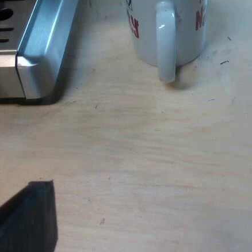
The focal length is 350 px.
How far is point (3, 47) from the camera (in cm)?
32.5
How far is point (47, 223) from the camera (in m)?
0.101
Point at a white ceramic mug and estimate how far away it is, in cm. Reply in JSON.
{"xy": [164, 19], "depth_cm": 29.6}
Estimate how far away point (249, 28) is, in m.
0.393
